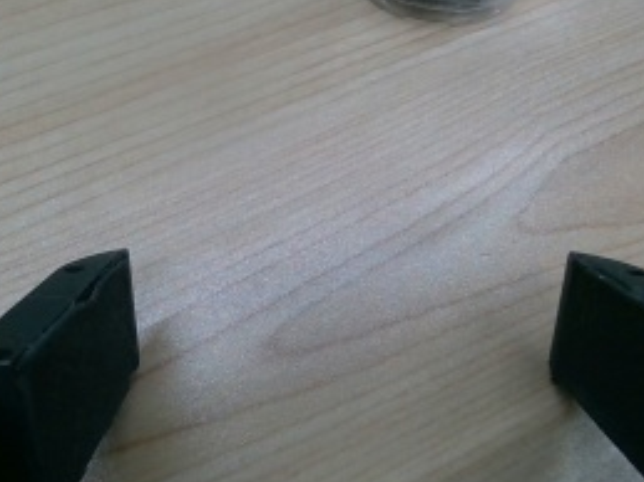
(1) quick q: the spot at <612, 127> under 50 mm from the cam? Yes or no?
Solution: No.
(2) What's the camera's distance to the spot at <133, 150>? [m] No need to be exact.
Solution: Around 0.12 m.
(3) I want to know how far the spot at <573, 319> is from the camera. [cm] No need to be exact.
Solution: Around 9 cm.
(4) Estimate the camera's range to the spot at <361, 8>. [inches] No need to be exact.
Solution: Around 6 in.
